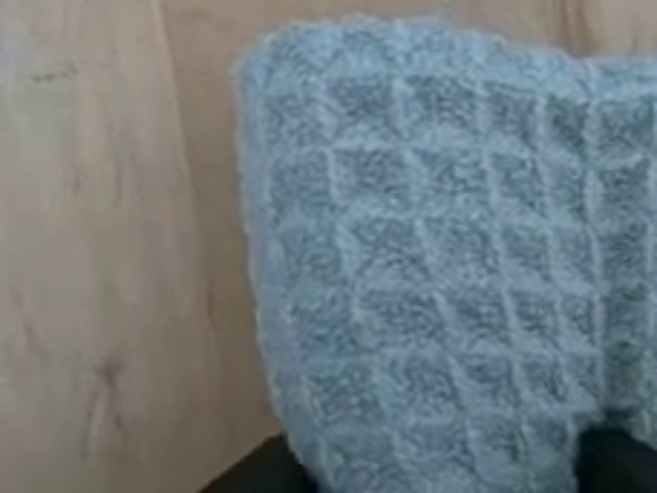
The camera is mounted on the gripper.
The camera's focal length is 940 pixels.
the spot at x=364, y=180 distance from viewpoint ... 87 millimeters
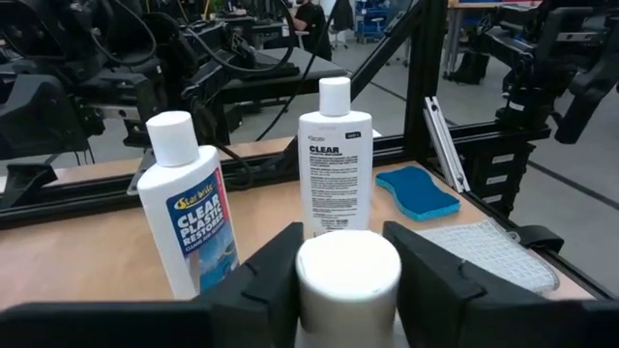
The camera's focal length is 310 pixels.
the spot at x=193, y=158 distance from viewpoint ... 202 millimeters
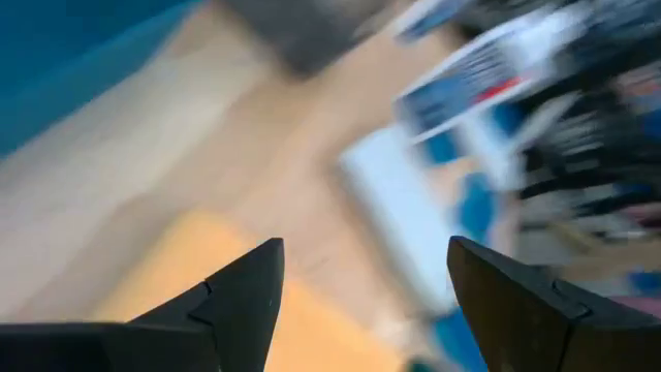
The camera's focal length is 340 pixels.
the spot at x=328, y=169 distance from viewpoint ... 293 millimeters
